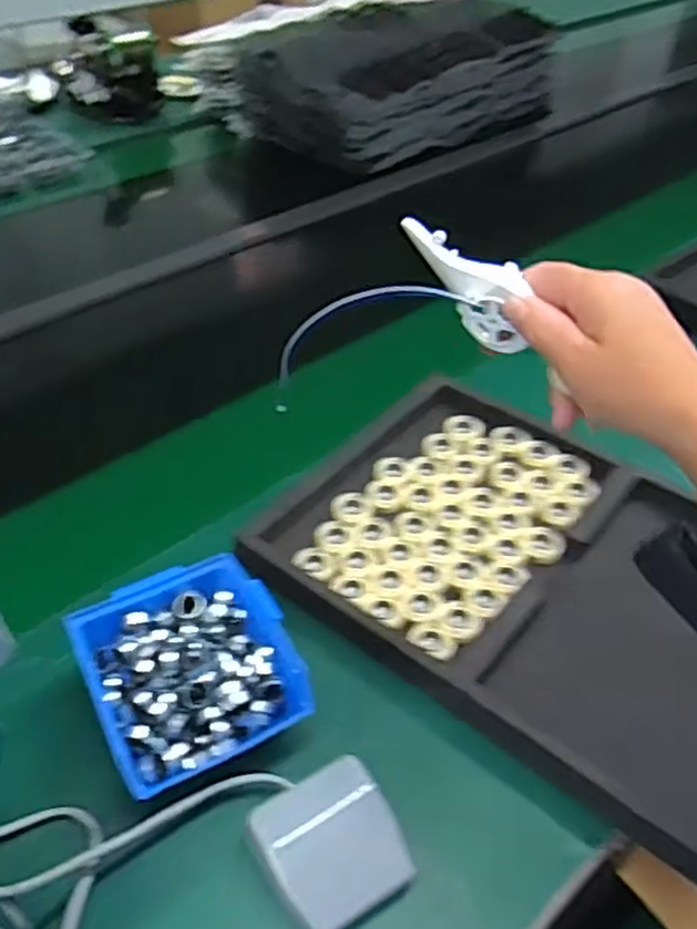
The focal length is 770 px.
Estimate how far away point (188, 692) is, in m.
0.498
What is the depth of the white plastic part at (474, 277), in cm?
43.4
